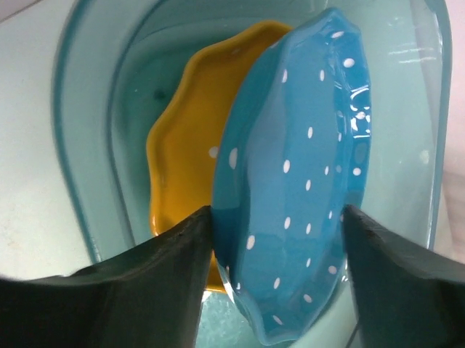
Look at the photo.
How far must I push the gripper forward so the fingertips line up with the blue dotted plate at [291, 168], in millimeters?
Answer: Roughly 19 mm.
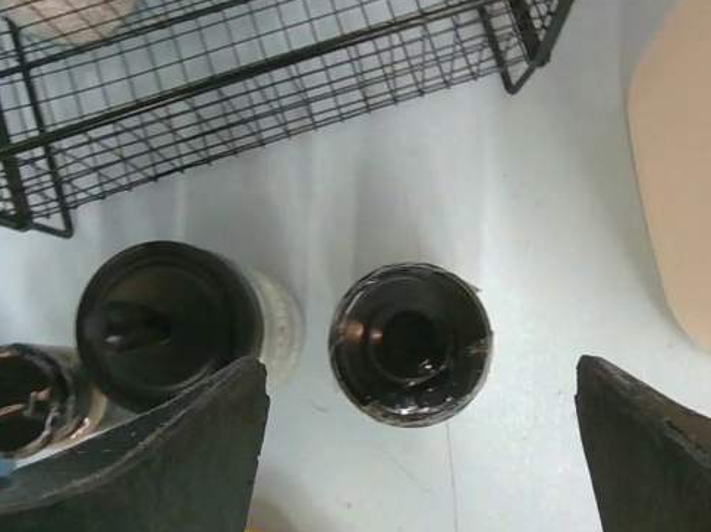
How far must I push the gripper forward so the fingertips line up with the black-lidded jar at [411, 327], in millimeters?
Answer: Roughly 49 mm.
